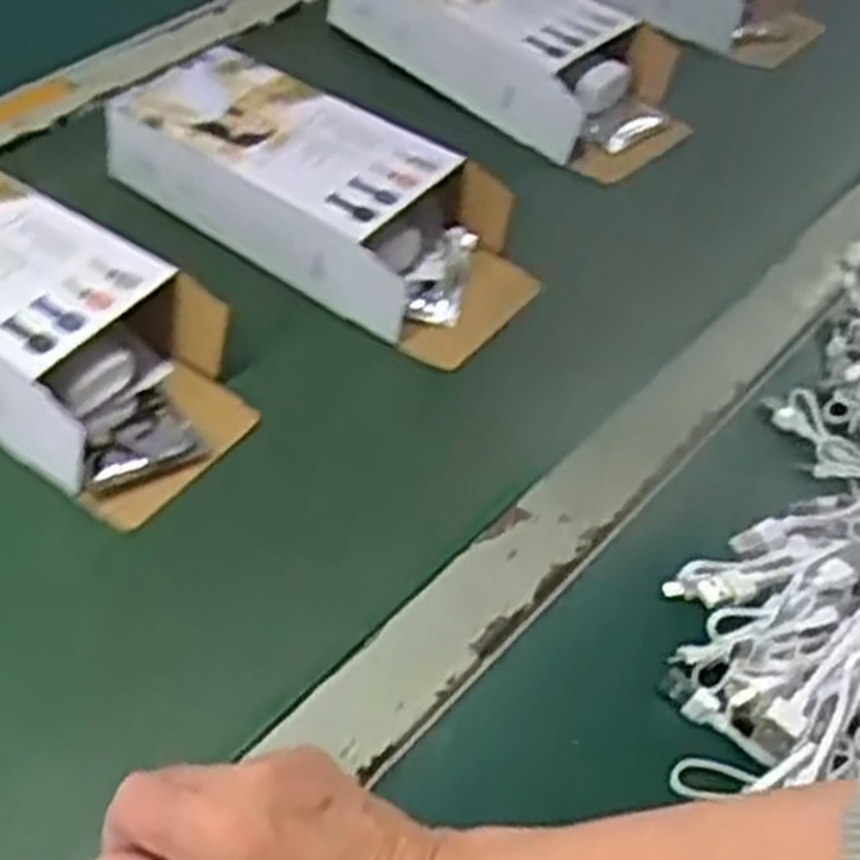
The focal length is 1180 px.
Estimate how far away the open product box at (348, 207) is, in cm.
68.1
